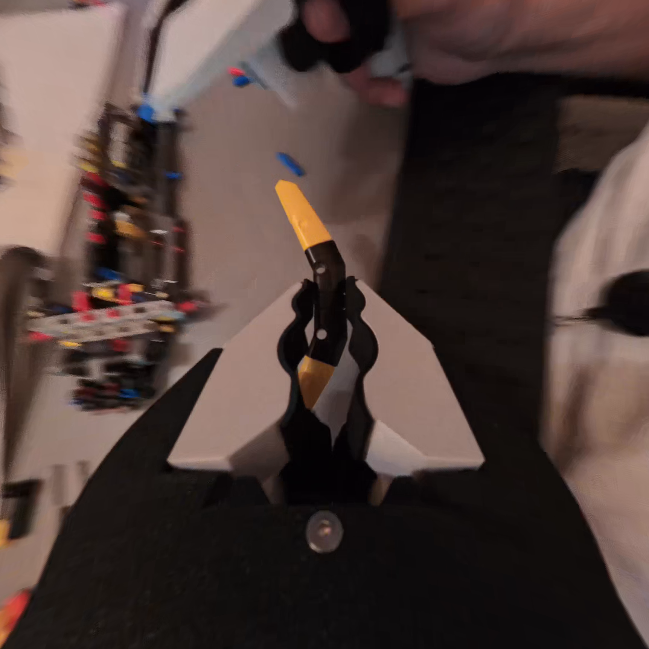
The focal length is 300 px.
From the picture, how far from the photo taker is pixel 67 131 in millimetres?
255

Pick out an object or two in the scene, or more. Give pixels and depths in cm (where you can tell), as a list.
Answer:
- chassis (124, 271)
- blue pin (147, 111): 12.2 cm

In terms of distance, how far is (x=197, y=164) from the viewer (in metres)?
0.237

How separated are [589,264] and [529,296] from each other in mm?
59

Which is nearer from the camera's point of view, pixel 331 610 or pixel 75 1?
pixel 331 610

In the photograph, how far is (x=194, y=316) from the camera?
8.21 inches

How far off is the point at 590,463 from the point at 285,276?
0.203 metres

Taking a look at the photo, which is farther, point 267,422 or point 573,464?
point 573,464

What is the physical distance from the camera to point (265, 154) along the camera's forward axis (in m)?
0.233

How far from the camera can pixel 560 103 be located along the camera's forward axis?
0.193 meters

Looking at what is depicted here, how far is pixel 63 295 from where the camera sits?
222 millimetres

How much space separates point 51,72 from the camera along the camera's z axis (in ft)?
0.898

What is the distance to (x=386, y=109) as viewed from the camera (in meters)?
0.230

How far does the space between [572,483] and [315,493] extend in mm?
140

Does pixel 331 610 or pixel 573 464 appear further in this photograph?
pixel 573 464

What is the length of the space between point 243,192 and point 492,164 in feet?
0.561

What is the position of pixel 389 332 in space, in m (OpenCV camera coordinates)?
(0.022, 0.003, 0.103)

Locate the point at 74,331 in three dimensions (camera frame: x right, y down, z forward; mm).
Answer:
(-156, 4, 193)
